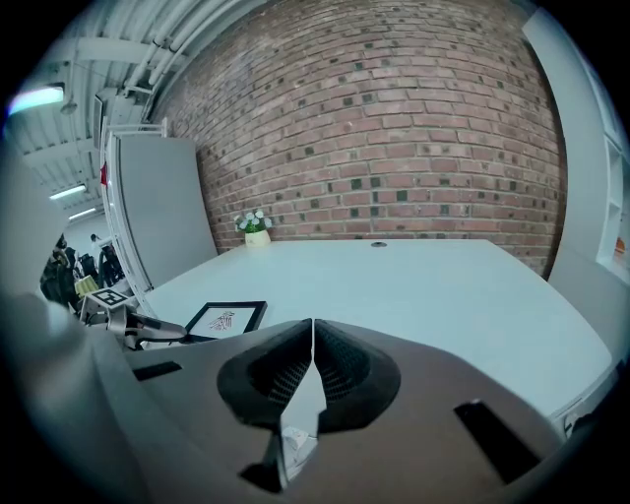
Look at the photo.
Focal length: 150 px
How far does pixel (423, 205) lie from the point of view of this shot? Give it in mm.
Its depth is about 503 millimeters.
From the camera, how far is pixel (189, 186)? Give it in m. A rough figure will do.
0.75 meters from the camera.
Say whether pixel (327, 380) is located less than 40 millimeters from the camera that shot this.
Nope
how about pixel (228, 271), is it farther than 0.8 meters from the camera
Nope
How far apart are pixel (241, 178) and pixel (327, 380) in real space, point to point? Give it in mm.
Somewhere around 951 millimeters.
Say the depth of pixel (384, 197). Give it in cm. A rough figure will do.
Approximately 55 centimeters.
